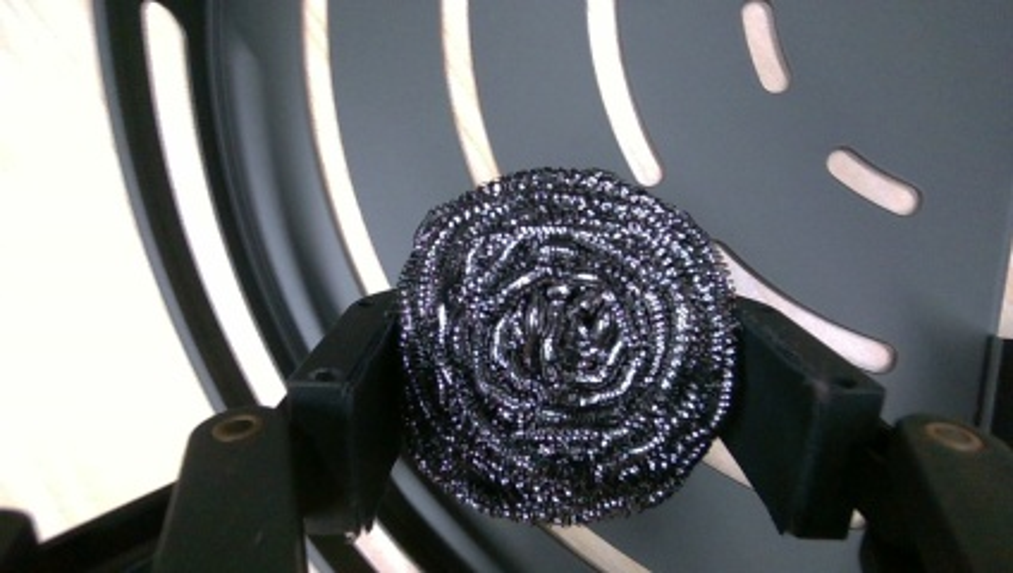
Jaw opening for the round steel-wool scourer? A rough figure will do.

5cm

